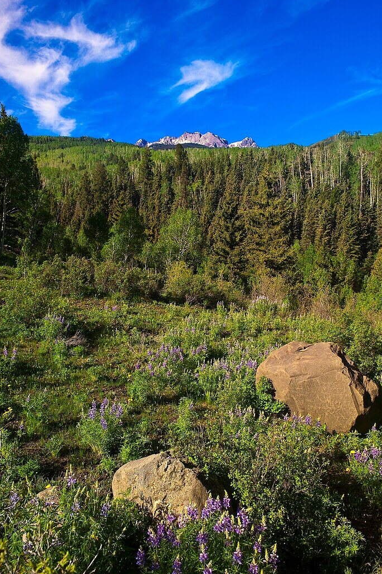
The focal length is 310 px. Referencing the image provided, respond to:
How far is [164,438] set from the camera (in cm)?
488

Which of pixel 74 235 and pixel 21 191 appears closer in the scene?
pixel 21 191

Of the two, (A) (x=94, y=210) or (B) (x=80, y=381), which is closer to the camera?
(B) (x=80, y=381)

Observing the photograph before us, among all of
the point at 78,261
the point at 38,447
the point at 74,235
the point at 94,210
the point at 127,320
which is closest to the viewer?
the point at 38,447

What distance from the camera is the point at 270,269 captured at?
96.8ft

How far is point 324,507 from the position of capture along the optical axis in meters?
3.25

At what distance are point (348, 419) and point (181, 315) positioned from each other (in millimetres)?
7450

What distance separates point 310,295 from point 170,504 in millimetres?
17191

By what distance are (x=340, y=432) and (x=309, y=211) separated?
244 feet

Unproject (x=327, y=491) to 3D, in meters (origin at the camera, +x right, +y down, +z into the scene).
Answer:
(1.51, 2.26, 3.43)

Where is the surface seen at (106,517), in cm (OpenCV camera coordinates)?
(-66, 180, 246)

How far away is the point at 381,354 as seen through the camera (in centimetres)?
771

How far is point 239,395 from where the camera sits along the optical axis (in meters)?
5.73

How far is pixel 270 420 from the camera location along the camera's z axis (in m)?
5.53

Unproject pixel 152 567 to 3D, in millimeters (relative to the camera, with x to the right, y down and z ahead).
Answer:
(-270, 1988, 2224)

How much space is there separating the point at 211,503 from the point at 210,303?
11806 millimetres

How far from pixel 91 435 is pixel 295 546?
2877mm

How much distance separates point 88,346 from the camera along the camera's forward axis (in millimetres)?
8221

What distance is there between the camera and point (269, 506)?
304 centimetres

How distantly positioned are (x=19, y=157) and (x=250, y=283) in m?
22.8

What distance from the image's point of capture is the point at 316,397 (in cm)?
552

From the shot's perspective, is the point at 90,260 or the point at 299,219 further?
the point at 299,219

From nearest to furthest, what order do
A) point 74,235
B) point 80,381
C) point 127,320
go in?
point 80,381 → point 127,320 → point 74,235
